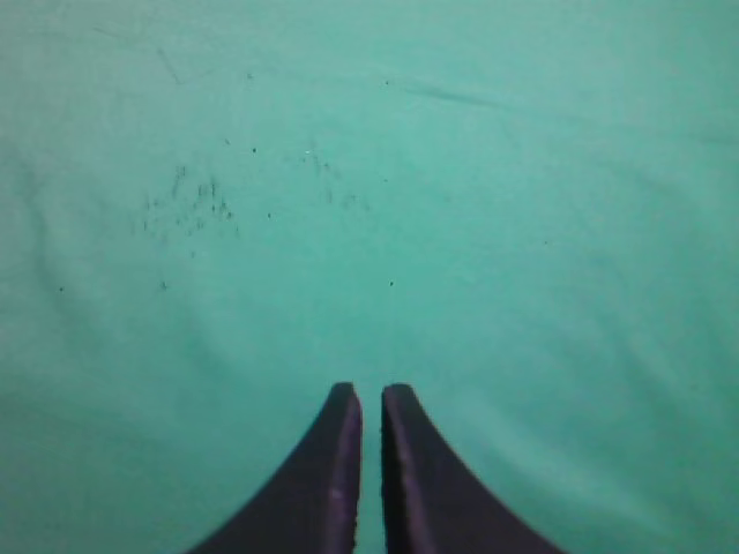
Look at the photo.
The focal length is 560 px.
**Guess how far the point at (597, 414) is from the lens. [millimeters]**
Approximately 281 millimeters.

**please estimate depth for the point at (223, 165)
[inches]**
Maybe 12.9 inches.

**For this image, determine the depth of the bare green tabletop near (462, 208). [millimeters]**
322 millimeters, roughly.

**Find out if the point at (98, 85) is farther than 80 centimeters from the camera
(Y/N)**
N

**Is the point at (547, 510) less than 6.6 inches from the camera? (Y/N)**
N

